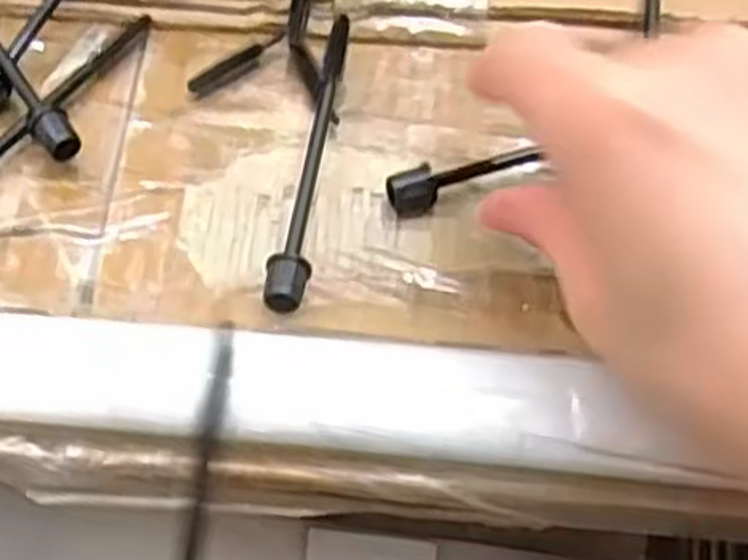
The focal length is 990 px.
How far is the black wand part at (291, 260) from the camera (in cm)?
26.3
